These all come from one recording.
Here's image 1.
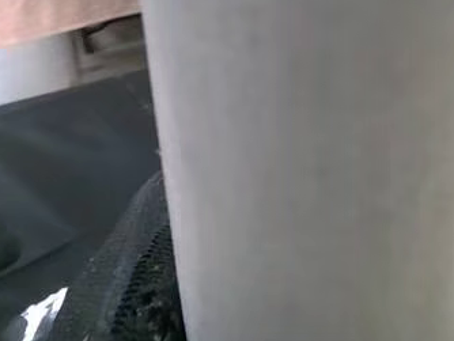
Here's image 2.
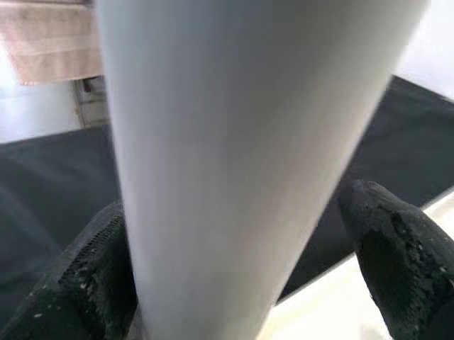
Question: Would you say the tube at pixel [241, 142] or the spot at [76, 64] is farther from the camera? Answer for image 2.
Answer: The spot at [76, 64] sits farther back.

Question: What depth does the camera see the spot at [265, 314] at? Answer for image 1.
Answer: It's about 5.8 centimeters away.

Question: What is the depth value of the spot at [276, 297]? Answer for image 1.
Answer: Approximately 5.8 centimeters.

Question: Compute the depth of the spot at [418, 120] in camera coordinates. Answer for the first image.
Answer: Looks like 4.8 centimeters.

